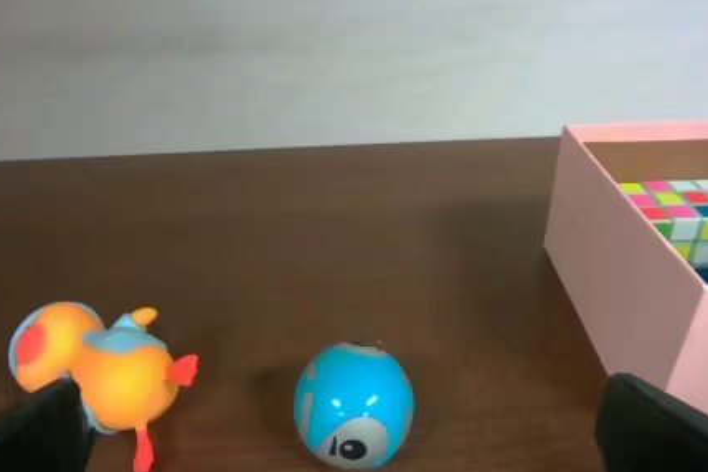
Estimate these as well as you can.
Compared with the cube at pixel (x=693, y=208), the ball is, in distance from the camera, closer.
direction to move the orange toy to reach the ball, left or right: right
from the camera's view, the cube at pixel (x=693, y=208) is, relative to the ball, on the right.
